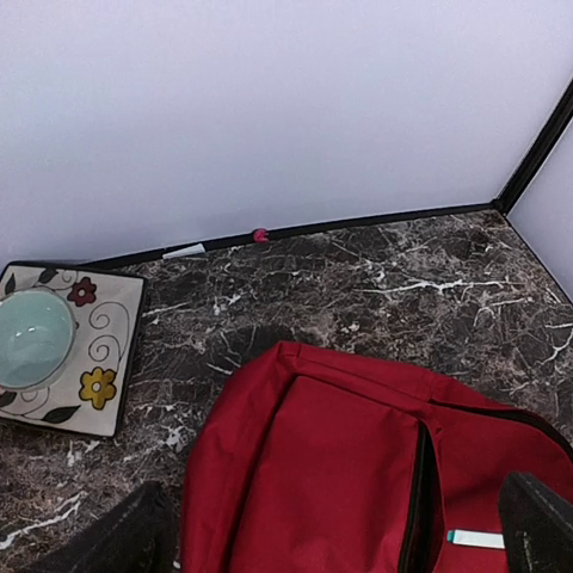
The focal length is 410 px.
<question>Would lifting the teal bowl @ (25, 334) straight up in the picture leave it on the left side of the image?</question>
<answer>Yes.</answer>
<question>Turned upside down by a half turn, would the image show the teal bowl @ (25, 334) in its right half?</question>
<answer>Yes.</answer>
